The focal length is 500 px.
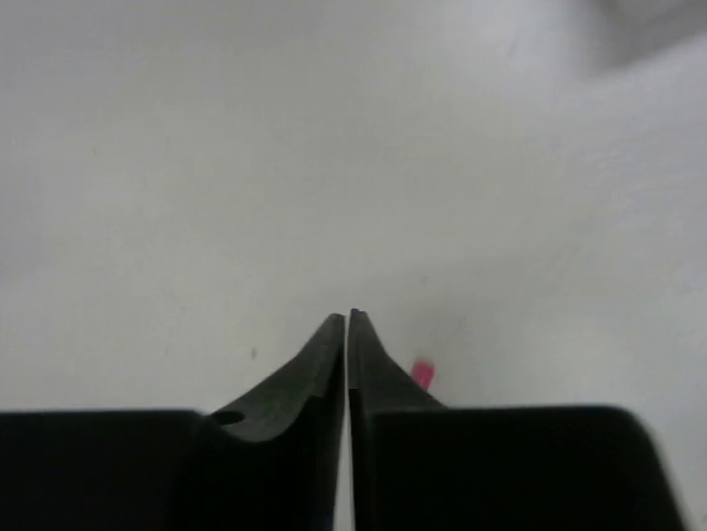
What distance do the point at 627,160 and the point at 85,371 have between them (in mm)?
393

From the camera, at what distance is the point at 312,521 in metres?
0.068

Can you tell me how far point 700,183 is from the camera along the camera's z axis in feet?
0.766

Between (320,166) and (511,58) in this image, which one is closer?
(511,58)

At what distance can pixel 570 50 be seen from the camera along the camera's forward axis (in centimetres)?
23.6

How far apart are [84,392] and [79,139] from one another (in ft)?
0.635

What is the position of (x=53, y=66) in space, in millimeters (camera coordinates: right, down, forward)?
(-196, -130, 323)

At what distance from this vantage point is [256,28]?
10.93 inches

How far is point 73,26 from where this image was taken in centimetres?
31.1

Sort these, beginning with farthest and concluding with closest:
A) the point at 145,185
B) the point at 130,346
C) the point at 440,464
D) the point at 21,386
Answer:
the point at 21,386 → the point at 130,346 → the point at 145,185 → the point at 440,464

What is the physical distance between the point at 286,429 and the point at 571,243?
231mm

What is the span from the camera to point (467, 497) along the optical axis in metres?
0.030

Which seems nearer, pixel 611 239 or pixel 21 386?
pixel 611 239

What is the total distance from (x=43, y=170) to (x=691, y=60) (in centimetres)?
39.5

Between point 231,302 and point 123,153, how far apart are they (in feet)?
0.396

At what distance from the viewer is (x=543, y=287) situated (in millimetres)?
267

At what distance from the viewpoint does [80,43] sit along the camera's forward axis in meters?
0.312

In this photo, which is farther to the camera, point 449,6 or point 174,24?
point 174,24

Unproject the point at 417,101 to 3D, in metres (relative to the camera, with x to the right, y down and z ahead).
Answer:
(0.035, -0.088, 0.263)

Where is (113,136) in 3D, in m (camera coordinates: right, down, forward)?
(-0.157, -0.084, 0.322)

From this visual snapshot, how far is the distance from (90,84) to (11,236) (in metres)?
0.137

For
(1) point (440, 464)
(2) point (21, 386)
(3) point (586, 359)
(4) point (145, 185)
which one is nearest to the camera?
(1) point (440, 464)

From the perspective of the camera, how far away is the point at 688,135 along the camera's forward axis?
0.755 feet
